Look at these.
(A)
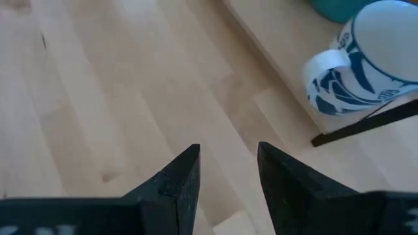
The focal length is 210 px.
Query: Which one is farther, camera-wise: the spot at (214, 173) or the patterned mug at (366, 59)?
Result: spot at (214, 173)
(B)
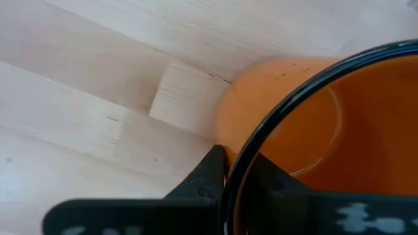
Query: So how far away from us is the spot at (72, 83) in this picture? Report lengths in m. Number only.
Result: 0.146
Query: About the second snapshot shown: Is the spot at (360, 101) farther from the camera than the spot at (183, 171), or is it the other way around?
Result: spot at (183, 171)
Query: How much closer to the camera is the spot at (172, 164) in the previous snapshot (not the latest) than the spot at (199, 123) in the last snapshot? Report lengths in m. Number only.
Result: 0.079
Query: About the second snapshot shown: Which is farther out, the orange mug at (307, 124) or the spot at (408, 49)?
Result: orange mug at (307, 124)
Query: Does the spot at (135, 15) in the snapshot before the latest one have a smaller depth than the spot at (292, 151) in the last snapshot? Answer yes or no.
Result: no
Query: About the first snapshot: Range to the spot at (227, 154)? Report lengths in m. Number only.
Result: 0.291
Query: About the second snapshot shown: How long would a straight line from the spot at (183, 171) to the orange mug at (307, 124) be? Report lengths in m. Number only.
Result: 0.100
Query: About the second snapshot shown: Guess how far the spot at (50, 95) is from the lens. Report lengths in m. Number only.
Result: 0.147
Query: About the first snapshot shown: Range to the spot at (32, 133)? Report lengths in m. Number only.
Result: 0.288
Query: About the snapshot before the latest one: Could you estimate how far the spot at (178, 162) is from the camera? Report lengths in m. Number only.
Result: 0.081
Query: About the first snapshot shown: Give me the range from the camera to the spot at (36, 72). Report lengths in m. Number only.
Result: 0.320
